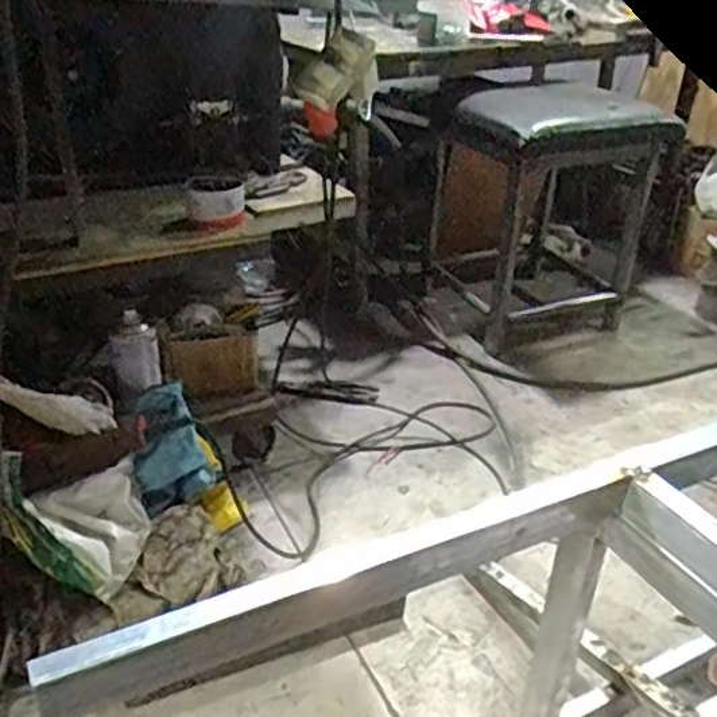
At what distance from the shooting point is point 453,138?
1.59 metres

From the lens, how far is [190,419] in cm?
100.2

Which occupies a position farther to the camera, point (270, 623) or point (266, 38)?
point (266, 38)

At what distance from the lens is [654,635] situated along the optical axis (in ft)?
3.31

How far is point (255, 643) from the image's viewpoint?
48.2 cm

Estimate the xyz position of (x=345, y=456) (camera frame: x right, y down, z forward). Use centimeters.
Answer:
(-2.1, 16.4, 128.8)

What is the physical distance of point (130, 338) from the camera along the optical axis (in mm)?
1052

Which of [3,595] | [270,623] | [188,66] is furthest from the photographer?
[188,66]

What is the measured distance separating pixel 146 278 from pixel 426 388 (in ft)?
2.04

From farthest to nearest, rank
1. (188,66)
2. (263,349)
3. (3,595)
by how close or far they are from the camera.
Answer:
(263,349) → (188,66) → (3,595)

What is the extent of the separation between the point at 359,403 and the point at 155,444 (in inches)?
19.60

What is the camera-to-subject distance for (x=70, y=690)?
43.2 cm

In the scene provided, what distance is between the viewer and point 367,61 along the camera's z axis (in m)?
0.88

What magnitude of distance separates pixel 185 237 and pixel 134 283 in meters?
0.09

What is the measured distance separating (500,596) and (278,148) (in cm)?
81.0

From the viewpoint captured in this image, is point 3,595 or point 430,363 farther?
point 430,363

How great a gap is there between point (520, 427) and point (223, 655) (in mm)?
975

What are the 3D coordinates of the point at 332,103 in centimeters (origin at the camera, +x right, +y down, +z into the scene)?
(-3.1, -29.6, 89.0)

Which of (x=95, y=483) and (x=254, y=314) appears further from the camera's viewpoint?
(x=254, y=314)

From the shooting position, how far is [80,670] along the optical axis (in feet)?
1.41

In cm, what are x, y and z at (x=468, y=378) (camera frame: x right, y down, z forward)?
(21.2, 3.8, 148.1)

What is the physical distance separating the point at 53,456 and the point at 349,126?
77.4 centimetres

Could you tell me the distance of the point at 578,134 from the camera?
139.5 cm
